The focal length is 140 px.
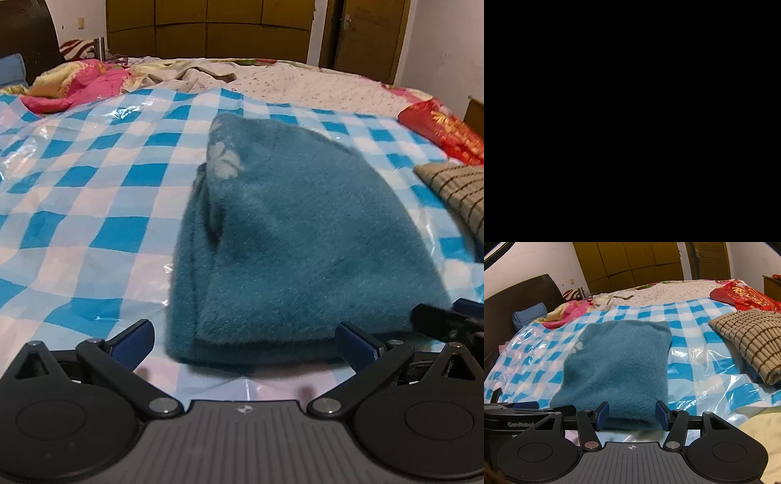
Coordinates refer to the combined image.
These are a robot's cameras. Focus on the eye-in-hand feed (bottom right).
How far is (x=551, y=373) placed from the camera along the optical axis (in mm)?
391

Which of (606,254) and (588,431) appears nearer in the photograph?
(588,431)

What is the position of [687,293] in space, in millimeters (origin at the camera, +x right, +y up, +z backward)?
(324, 459, -682)

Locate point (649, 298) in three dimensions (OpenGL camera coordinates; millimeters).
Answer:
(97, 416, -713)

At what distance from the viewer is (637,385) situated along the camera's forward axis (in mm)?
196

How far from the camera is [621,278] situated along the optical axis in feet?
6.48

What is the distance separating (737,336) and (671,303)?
42.8 centimetres

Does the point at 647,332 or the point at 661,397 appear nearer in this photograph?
the point at 661,397

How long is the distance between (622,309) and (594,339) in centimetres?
37.4

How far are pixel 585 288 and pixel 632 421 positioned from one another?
8.506 ft

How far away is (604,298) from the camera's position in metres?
1.10

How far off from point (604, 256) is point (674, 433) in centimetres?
259.5

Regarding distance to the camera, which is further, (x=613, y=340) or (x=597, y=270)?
(x=597, y=270)

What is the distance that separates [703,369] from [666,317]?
0.28 metres

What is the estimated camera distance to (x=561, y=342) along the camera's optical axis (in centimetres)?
56.8

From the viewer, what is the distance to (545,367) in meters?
0.43

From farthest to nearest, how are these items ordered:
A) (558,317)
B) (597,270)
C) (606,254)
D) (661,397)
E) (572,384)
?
1. (597,270)
2. (606,254)
3. (558,317)
4. (572,384)
5. (661,397)

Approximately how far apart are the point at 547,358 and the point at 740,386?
0.62 m

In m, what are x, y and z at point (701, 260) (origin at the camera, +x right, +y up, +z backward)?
(1.305, 2.086, -1.754)

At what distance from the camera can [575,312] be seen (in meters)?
0.86

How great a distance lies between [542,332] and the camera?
2.420ft

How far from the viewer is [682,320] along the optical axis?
17.37 inches

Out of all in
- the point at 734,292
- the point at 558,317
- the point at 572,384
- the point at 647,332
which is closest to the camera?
the point at 572,384
